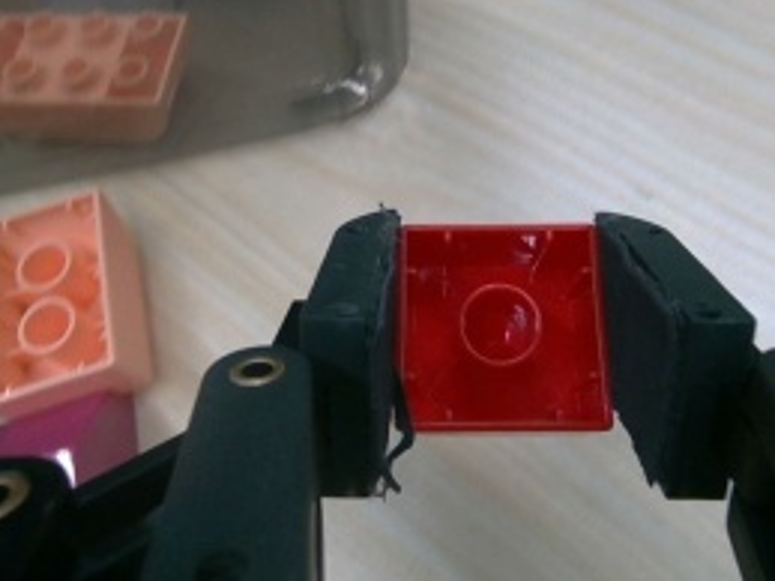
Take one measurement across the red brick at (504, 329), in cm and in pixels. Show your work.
True size ≈ 3.1 cm
Edge pixels: (504, 226), (504, 429)
Size in the image = 429 - 226 = 203 px
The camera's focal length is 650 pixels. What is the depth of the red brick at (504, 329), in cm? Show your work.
Depth = focal length · true size / size in the image = 650 · 3.1 / 203 = 9.9 cm
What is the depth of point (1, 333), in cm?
15.2
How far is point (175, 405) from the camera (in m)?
0.16
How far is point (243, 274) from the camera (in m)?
0.18
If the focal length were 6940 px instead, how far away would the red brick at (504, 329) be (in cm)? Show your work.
Depth = focal length · true size / size in the image = 6940 · 3.1 / 203 = 106.0 cm
